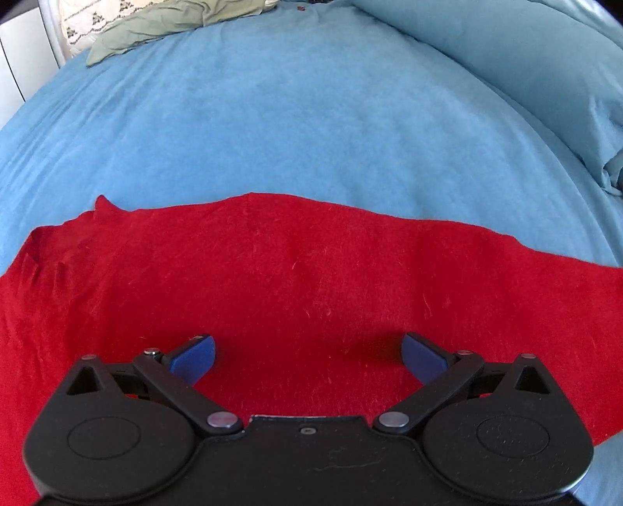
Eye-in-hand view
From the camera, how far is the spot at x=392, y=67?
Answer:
Approx. 30 centimeters.
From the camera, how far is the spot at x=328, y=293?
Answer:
Approx. 14 centimeters.
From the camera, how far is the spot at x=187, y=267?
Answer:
Approx. 15 centimeters.
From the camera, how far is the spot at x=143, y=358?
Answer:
Approx. 9 centimeters.
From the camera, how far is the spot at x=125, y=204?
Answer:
Approx. 19 centimeters.
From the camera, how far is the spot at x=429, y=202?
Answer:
Approx. 17 centimeters.
